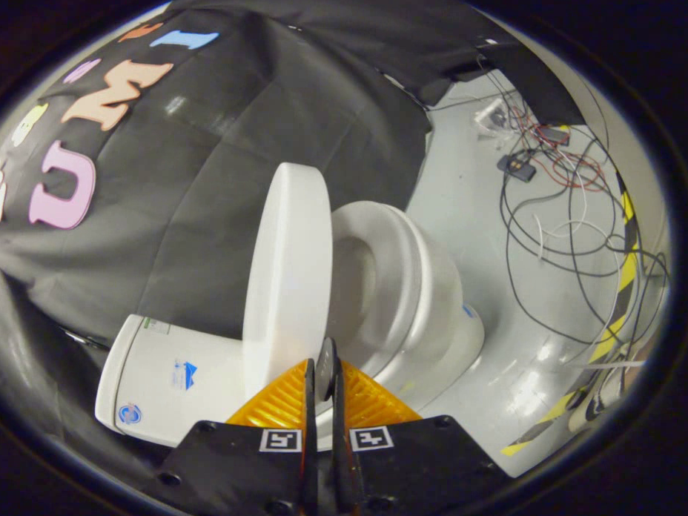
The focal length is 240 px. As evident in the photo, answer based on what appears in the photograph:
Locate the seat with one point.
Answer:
(388, 274)

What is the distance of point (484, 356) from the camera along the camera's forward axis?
0.400m

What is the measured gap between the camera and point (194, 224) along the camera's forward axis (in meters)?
0.572

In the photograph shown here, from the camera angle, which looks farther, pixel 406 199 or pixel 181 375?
pixel 406 199

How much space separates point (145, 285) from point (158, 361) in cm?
32.3

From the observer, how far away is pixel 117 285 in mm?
465

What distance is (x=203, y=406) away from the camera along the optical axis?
0.295 metres

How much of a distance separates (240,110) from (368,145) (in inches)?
18.52

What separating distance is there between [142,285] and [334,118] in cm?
86.7

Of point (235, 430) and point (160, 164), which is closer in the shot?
point (235, 430)

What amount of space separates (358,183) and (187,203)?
55.5 cm

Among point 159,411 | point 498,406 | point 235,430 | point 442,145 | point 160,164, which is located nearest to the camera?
point 235,430

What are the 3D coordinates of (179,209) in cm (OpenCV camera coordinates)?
(-44.5, -16.0, 54.1)

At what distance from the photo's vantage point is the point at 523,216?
1.471ft

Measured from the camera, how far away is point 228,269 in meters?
0.645

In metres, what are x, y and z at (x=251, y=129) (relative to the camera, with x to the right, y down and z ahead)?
(-0.263, -0.447, 0.592)

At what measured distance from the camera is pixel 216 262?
0.623 metres

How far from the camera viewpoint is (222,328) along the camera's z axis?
66.0cm

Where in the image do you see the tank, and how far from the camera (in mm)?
(168, 382), 295 mm
